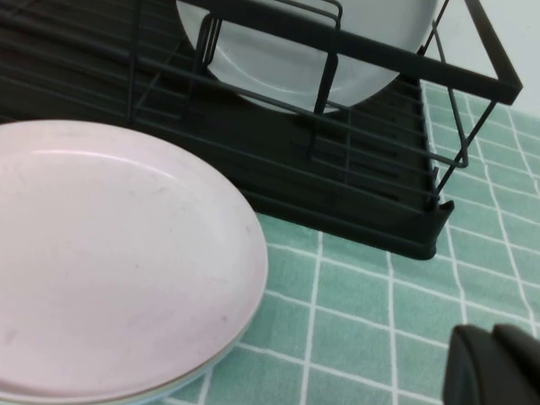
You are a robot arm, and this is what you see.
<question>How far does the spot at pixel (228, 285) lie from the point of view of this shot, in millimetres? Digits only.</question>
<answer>300</answer>
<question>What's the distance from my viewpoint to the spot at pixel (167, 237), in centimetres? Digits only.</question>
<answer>31.7</answer>
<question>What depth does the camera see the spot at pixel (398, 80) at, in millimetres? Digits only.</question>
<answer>524</answer>
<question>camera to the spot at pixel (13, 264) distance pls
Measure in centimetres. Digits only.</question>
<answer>27.7</answer>
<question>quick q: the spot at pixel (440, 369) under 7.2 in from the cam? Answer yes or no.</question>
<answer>no</answer>
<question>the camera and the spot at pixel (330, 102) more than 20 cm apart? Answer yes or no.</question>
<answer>yes</answer>
